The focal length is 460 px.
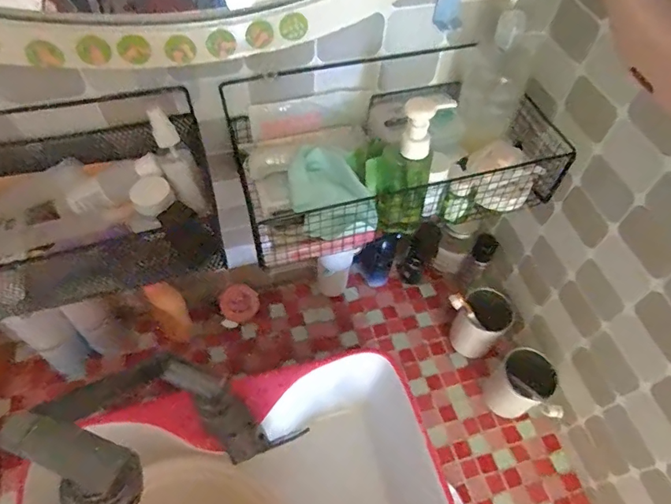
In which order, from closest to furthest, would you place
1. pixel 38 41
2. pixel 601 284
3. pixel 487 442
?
pixel 38 41
pixel 601 284
pixel 487 442

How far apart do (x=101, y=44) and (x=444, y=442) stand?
653 mm

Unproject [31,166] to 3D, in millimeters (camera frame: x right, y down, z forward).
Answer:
(-315, -89, 472)

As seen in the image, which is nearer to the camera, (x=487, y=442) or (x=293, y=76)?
(x=293, y=76)

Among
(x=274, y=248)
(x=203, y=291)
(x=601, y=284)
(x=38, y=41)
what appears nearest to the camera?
(x=38, y=41)

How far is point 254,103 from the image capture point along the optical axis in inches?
19.69

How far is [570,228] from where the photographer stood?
0.57 meters

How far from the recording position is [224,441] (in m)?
0.49

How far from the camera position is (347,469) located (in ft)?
1.86

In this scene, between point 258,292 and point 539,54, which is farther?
point 258,292

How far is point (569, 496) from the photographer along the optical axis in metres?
0.65

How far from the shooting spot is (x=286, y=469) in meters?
0.57

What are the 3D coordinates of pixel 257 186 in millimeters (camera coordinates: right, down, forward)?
(-90, -75, 526)

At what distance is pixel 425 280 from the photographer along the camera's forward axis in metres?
0.83

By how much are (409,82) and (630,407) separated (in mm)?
459

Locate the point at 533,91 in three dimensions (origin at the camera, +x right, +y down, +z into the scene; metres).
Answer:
(0.247, -0.201, 0.570)

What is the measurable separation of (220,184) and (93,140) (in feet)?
0.51

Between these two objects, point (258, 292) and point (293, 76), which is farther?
point (258, 292)

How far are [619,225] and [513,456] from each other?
1.234 ft

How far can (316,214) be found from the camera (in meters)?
0.46

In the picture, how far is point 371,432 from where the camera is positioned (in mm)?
581

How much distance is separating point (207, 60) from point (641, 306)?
0.51m

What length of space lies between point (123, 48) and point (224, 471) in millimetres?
470
